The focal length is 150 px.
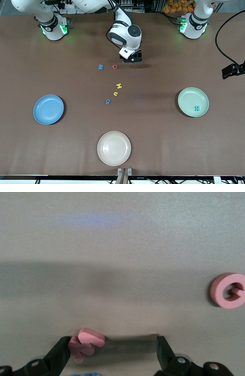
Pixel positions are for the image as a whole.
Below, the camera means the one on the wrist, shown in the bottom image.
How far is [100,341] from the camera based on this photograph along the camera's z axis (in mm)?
138

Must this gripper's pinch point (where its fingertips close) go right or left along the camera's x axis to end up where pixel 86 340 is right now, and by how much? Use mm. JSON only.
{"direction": "left", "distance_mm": 23}

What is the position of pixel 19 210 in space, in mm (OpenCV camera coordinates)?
(-83, -59, 116)

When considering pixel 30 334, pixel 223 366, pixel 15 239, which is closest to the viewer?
pixel 223 366

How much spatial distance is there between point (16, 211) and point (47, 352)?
132 millimetres

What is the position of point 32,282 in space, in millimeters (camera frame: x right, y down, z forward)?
(-81, -2, 131)

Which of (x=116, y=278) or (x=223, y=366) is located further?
(x=116, y=278)

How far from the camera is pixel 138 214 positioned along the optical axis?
4.73 inches

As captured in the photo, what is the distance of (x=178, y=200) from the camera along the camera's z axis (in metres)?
0.118

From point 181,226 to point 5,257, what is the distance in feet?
0.499

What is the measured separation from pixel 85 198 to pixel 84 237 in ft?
0.097

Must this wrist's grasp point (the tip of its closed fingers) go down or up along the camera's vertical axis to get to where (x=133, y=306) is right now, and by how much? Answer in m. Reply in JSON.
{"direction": "up", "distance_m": 0.039}

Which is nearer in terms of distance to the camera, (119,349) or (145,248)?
(145,248)

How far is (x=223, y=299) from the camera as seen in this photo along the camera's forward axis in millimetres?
133

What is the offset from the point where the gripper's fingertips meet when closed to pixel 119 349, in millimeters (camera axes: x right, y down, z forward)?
(7, 7, -13)

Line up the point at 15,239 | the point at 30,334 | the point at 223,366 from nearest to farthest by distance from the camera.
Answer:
1. the point at 223,366
2. the point at 15,239
3. the point at 30,334

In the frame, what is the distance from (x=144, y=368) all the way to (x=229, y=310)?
105 millimetres

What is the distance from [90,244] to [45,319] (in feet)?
0.273

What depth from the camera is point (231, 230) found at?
0.126m

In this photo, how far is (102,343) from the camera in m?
0.139

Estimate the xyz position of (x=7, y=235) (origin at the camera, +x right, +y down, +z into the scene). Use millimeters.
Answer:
(-95, -41, 121)

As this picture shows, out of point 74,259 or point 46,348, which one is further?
point 46,348

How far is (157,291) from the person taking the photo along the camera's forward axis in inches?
5.38

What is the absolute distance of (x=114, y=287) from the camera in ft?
0.442

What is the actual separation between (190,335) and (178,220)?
11.1 cm

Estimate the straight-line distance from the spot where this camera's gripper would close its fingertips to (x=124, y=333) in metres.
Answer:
0.024

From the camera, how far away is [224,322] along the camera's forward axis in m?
0.147
